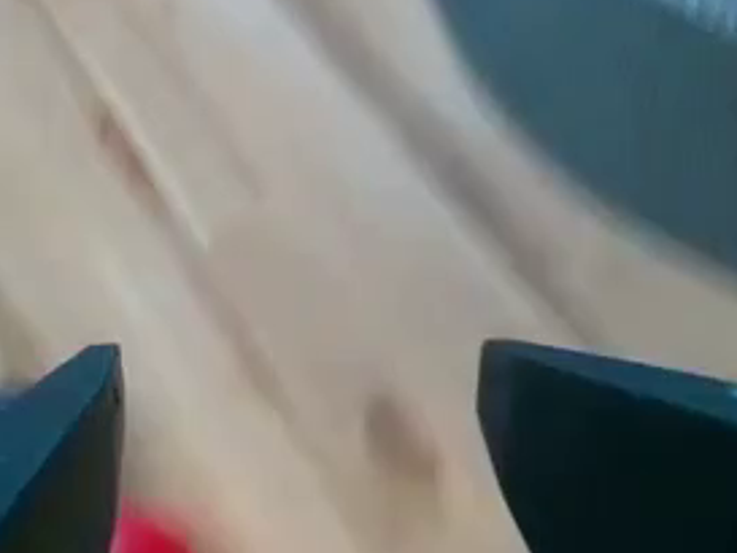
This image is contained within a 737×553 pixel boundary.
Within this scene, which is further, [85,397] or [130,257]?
[130,257]

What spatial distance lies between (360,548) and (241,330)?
8.9cm

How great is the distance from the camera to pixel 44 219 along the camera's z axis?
15.21 inches

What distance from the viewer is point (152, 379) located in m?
0.34

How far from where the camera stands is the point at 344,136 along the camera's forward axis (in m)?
0.32

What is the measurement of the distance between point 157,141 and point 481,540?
0.20m

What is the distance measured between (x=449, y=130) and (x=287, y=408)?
0.11 m

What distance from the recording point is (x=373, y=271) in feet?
1.01

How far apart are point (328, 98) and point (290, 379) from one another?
0.345 feet

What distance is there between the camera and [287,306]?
0.32m

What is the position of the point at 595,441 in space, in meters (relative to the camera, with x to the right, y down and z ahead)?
(0.020, 0.015, 0.085)

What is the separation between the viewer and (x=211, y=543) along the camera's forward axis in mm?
322

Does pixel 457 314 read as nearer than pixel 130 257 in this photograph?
Yes

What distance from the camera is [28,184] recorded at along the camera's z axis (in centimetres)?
39.4

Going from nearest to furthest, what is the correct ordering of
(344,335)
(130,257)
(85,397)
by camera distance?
(85,397) → (344,335) → (130,257)

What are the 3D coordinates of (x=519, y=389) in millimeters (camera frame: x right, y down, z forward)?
(16, 12, 98)

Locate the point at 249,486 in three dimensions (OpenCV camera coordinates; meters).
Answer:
(-0.044, 0.076, 0.319)

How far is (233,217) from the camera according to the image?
33.9 centimetres

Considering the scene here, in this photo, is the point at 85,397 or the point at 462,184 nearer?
the point at 85,397

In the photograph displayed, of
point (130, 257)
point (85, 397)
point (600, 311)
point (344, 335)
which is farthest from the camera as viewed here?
point (130, 257)

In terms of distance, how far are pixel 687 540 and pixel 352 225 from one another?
24.7cm

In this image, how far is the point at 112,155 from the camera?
0.37 metres

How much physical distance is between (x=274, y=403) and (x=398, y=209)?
0.08 m
